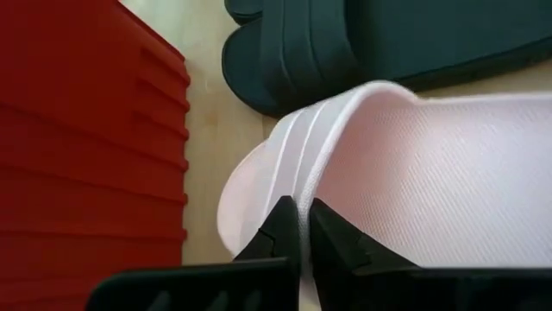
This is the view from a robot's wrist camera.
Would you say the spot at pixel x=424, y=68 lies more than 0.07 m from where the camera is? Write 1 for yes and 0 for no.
1

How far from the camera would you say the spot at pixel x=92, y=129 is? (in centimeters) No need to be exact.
I'd say 18 cm.

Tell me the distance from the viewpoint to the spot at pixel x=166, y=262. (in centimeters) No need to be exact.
Around 21 cm.

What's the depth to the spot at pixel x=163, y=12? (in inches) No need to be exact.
About 14 in.

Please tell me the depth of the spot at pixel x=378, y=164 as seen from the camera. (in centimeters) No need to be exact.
It's about 15 cm away.

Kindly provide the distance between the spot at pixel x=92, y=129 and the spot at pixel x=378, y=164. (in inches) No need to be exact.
Somewhere around 7 in.

